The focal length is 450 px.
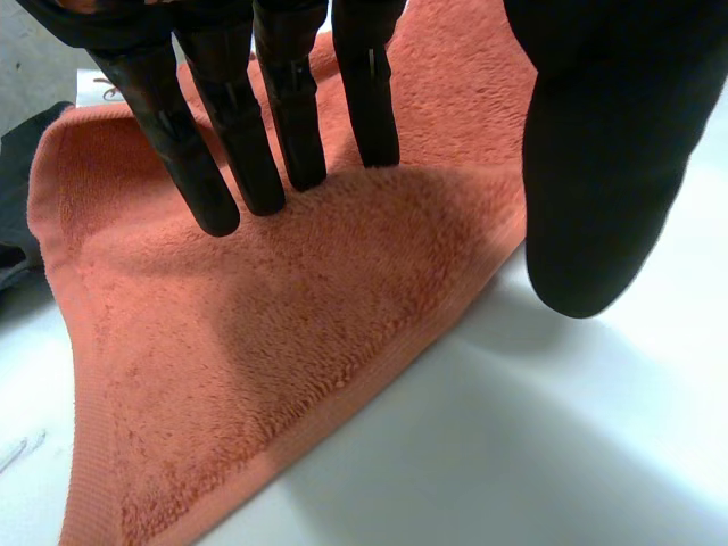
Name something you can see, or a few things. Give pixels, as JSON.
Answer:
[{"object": "towel", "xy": [226, 341]}]

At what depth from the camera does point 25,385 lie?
0.203 meters

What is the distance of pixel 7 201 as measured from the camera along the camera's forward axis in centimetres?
42.3

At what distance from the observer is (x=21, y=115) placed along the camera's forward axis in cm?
57.5

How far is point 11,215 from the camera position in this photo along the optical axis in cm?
38.0

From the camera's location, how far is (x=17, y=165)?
0.500 metres

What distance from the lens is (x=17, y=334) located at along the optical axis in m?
0.237

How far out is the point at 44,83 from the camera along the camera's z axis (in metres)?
0.577

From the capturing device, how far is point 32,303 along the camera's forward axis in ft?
0.823
